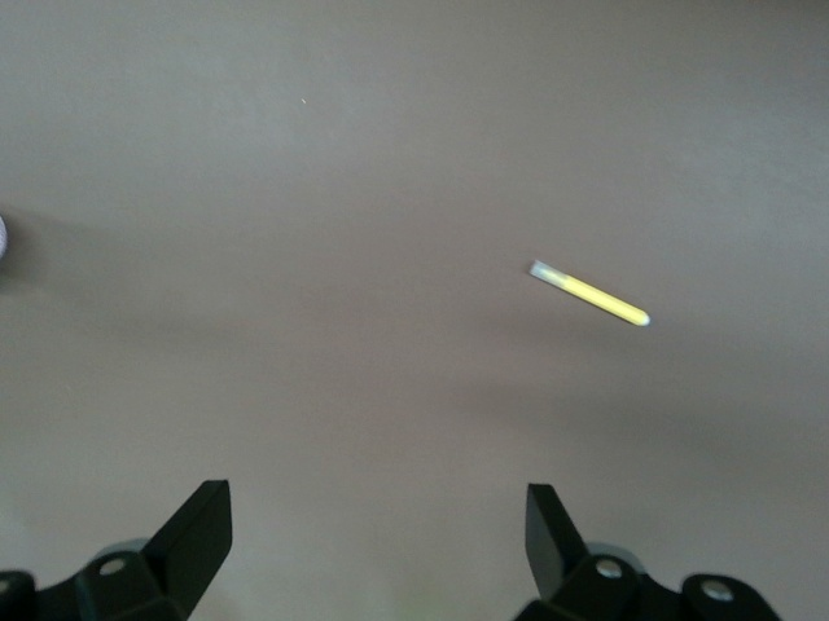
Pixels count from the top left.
**Question:** What lateral correction lines the TCP up with the yellow pen located at (x=590, y=296)?
**Answer:** Right by 192 millimetres

**Question:** Vertical offset of the yellow pen located at (x=590, y=296) w.r.t. gripper axis, end-effector frame.
**Answer:** Up by 35 millimetres

**Question:** What's the distance to the yellow pen located at (x=590, y=296) from the camera position?
**Answer:** ~516 millimetres

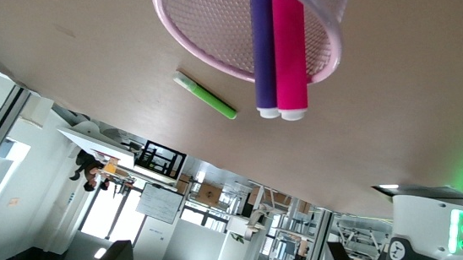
**Question:** What lateral correction lines the TCP up with the holder located at (x=211, y=20)?
**Answer:** Left by 13 millimetres

**Question:** Vertical offset of the holder located at (x=211, y=20) w.r.t. gripper axis, end-effector frame.
**Answer:** Up by 117 millimetres

**Question:** What's the distance to the holder located at (x=211, y=20) from the camera position?
**Answer:** ~178 millimetres

